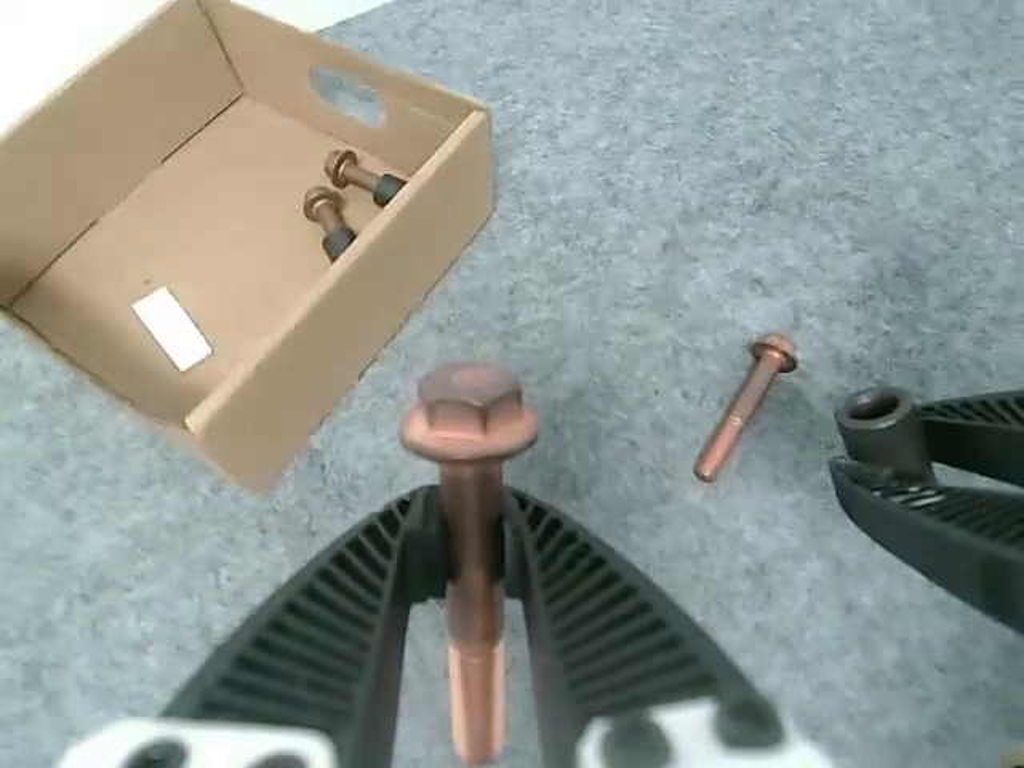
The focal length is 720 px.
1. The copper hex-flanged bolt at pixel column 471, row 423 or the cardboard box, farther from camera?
The cardboard box.
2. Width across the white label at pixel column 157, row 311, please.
1.8 cm.
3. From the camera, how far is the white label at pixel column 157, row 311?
35.9 cm.
